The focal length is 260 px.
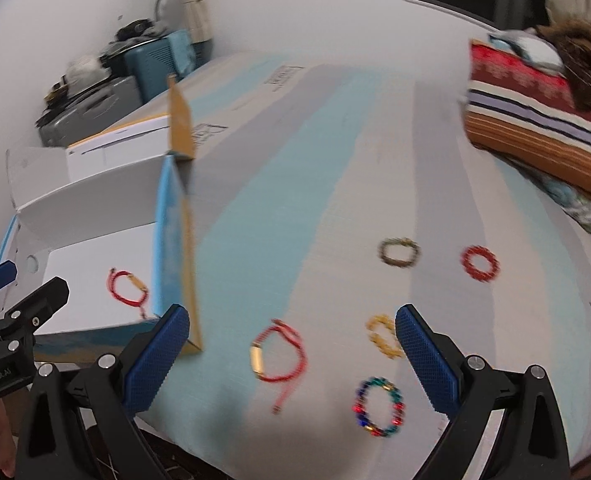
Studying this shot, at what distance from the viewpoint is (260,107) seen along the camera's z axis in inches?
27.91

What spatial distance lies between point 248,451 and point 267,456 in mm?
21

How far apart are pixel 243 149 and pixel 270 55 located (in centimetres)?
86.3

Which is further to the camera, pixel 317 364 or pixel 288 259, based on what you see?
pixel 288 259

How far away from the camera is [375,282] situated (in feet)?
1.05

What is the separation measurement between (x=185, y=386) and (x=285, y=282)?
179 millimetres

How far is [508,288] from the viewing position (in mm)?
307

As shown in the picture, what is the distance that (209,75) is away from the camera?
916 mm

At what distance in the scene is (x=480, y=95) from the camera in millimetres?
556

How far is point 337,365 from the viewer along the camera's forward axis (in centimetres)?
25.7

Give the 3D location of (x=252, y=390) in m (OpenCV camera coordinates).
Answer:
(-0.046, 0.161, 0.237)

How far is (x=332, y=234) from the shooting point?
0.37 meters

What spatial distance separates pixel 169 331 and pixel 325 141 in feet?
1.84

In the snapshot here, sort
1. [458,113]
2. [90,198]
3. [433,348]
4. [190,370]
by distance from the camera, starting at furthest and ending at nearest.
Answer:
[458,113]
[90,198]
[190,370]
[433,348]

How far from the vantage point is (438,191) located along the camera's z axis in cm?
46.2

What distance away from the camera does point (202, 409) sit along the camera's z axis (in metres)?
0.22

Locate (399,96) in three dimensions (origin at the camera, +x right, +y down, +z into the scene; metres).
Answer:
(0.386, -0.536, 0.792)

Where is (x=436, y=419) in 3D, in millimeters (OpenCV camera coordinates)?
(161, 206, 206)

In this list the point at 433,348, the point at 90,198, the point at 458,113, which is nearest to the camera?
the point at 433,348

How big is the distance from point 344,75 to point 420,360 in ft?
3.61

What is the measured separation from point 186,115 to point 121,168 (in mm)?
195

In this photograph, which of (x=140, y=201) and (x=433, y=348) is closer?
(x=433, y=348)

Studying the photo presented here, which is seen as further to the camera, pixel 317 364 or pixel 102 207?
pixel 102 207
